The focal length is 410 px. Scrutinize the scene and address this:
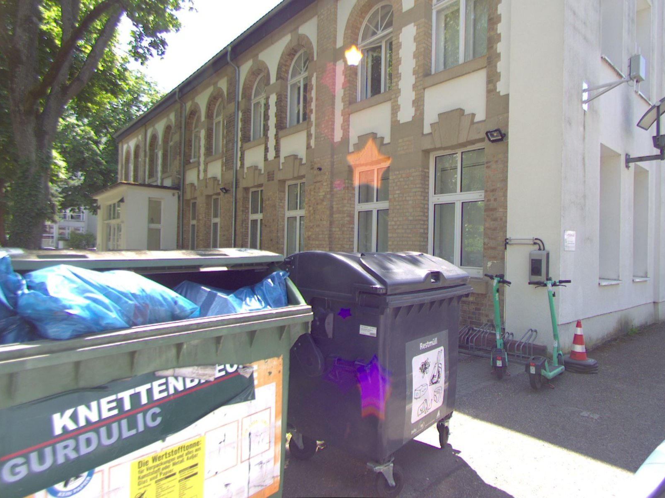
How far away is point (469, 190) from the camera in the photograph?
7.25 meters

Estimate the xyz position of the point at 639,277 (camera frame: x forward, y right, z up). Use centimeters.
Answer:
(827, 623, -56)

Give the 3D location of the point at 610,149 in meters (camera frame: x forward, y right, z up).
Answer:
(7.32, 5.01, 1.73)

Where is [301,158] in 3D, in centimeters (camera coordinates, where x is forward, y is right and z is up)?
(1073, -80, 227)

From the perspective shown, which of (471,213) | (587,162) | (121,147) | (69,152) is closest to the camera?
(587,162)

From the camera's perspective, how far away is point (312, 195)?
10318mm

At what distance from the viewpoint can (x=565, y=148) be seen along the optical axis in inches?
227

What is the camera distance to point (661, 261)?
29.8 ft

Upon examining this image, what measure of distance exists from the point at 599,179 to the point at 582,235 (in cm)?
229

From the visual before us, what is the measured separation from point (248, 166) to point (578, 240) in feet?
30.6

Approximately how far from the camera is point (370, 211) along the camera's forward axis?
31.8ft

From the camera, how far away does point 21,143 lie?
27.6 feet

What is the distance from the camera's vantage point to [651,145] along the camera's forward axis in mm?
8689

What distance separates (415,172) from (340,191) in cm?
218

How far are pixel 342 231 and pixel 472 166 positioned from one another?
3.16 m

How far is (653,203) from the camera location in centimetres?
885

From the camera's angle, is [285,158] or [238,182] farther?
[238,182]

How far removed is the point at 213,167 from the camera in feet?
49.3

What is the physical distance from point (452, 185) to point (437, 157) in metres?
0.69

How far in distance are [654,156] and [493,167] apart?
3370 mm

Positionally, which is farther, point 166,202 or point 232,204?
point 166,202

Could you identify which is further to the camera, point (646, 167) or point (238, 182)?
point (238, 182)

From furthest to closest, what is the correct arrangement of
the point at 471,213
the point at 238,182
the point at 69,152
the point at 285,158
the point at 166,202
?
the point at 69,152 > the point at 166,202 > the point at 238,182 > the point at 285,158 > the point at 471,213
